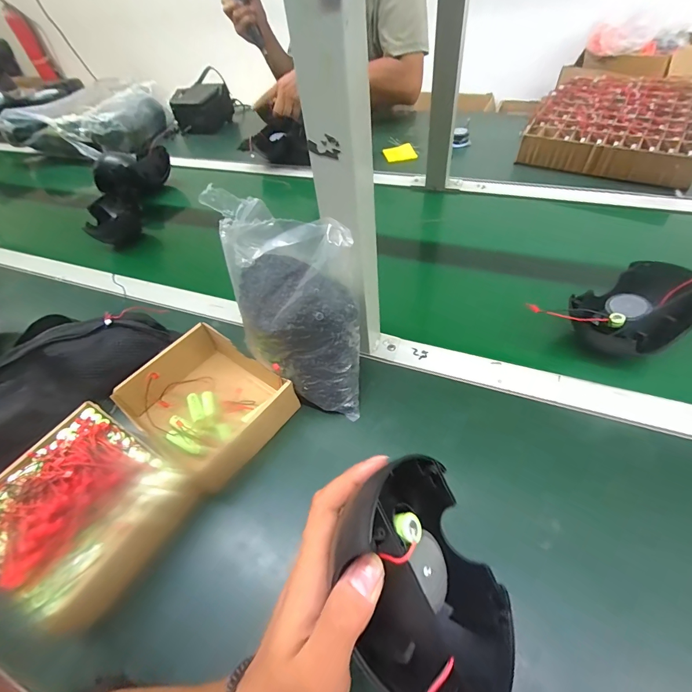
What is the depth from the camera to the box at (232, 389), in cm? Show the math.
Edges: (158, 353), (258, 452)
Physical size across the line of sight ≈ 16.2 cm
Size in the image = sqrt((258 - 158)^2 + (452 - 353)^2) = 141 px
Focal length ≈ 360 px
Depth = focal length * physical size / size in the image = 360 * 16.2 / 141 = 41.4 cm
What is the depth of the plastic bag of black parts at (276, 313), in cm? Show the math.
Edges: (208, 186), (355, 420)
Physical size across the line of sight ≈ 28.7 cm
Size in the image = sqrt((355 - 208)^2 + (420 - 186)^2) = 276 px
Depth = focal length * physical size / size in the image = 360 * 28.7 / 276 = 37.4 cm
